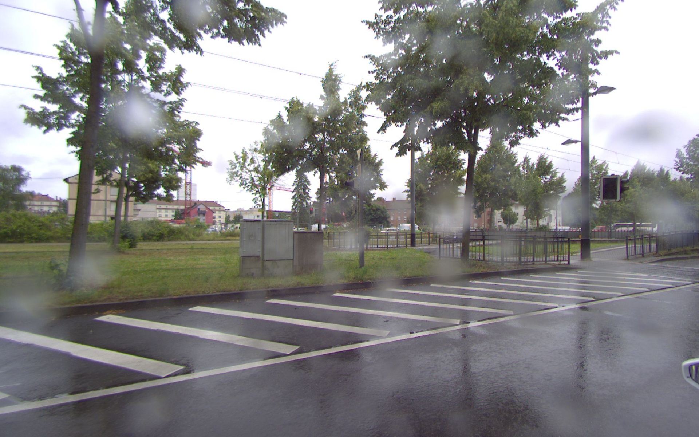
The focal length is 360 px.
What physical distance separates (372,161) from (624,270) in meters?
26.7

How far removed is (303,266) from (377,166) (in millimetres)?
27580

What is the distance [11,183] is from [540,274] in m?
82.8

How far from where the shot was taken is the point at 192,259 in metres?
12.3

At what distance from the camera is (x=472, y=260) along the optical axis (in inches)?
446

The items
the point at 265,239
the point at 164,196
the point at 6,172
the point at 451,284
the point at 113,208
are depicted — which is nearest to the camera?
the point at 451,284

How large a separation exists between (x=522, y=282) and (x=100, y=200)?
77221 millimetres

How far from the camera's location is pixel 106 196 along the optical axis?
67093 millimetres

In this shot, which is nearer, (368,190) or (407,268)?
(407,268)

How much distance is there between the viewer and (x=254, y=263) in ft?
28.7

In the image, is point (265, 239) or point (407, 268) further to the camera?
point (407, 268)

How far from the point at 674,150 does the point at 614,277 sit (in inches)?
746

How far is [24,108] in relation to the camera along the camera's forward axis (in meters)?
13.6

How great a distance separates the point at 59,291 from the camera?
6.21 meters

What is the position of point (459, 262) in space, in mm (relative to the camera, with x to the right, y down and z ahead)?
(3339, 1232, 11148)

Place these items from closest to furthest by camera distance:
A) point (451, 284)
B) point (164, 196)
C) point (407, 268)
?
point (451, 284) < point (407, 268) < point (164, 196)

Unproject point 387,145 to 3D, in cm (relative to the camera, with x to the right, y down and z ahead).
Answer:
(110, -222, 1100)

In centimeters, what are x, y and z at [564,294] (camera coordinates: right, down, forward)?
(441, 146, 747)

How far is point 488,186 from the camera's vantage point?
4359cm

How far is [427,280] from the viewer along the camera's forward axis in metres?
8.76

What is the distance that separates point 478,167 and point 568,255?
3192cm

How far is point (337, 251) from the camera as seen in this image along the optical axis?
16669mm

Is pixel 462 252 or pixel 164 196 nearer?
pixel 462 252
